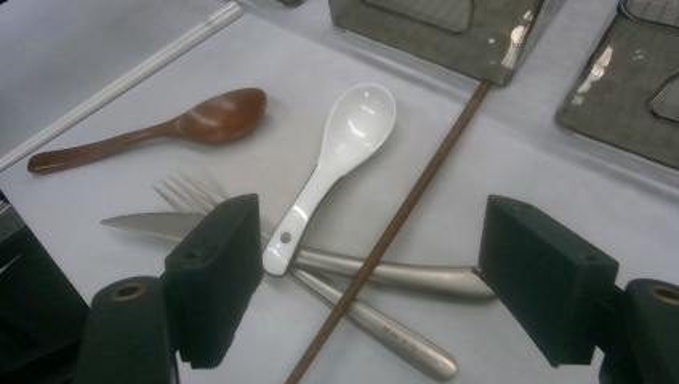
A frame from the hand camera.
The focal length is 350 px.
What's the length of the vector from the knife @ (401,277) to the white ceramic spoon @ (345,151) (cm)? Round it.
8 centimetres
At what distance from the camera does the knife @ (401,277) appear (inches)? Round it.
7 inches
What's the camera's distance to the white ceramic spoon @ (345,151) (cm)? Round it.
21 centimetres
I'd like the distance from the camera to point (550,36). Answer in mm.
254 millimetres
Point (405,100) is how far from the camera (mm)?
244 millimetres
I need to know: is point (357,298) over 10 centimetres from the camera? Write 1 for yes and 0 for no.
1
